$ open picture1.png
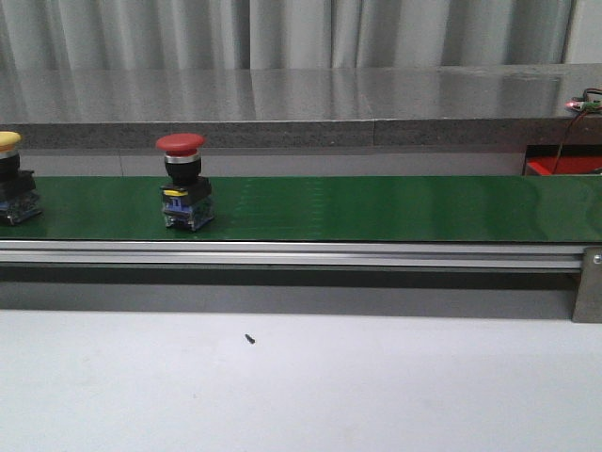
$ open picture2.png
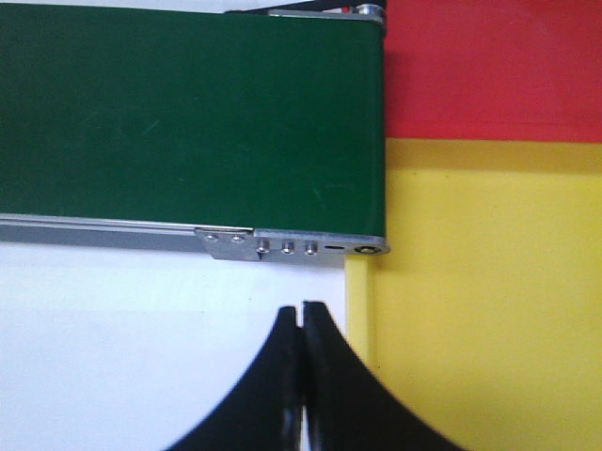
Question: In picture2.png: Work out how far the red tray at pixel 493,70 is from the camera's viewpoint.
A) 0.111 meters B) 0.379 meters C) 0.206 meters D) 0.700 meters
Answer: B)

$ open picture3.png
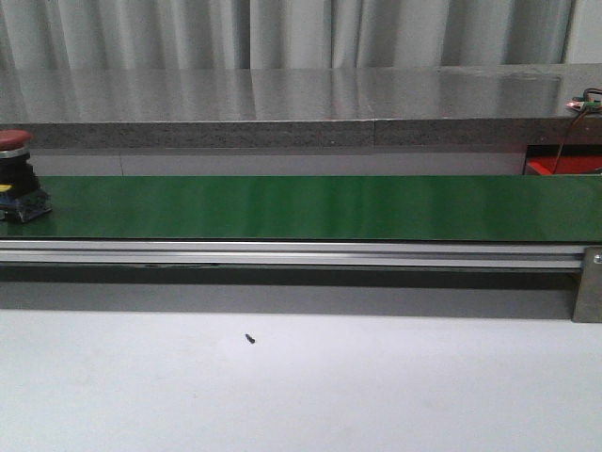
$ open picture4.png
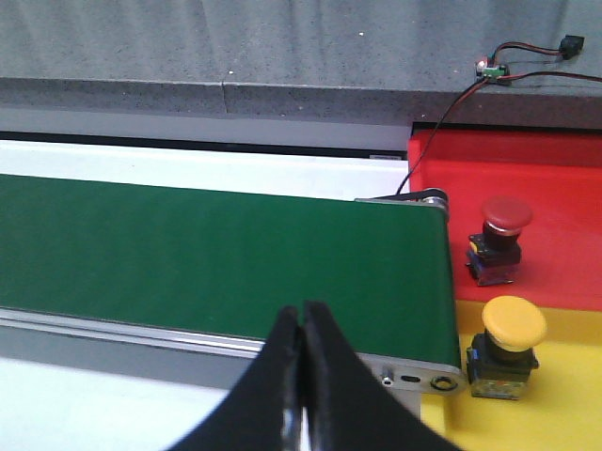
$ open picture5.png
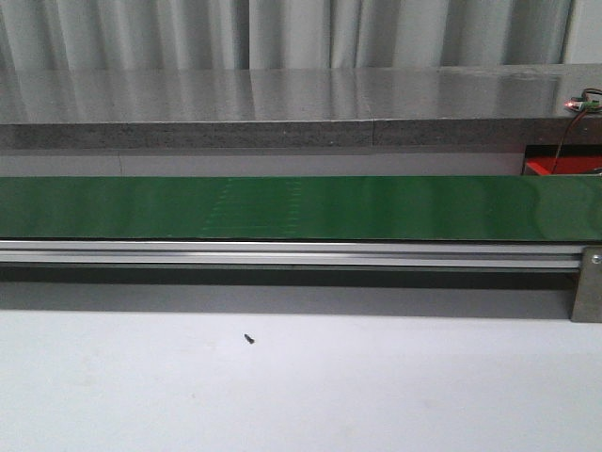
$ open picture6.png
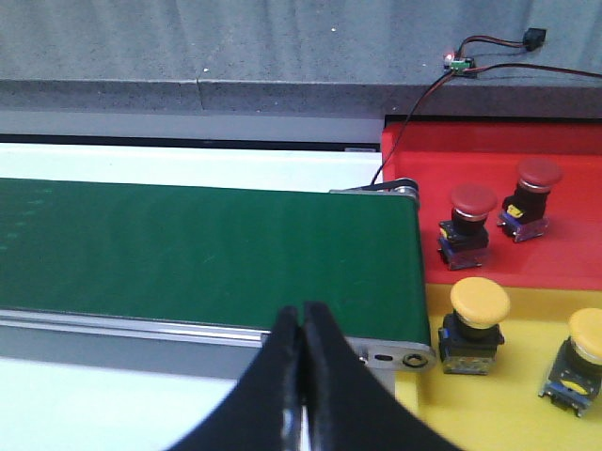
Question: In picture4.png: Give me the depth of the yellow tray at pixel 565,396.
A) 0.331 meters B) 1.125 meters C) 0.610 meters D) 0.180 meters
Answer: A)

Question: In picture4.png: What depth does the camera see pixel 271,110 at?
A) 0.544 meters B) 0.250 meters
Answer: A)

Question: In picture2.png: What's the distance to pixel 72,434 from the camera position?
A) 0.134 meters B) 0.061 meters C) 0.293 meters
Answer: C)

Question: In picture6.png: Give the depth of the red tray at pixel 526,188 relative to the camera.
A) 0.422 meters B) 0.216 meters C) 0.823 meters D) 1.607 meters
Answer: A)

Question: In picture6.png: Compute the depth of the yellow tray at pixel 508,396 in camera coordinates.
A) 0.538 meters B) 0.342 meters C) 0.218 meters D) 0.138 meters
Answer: B)

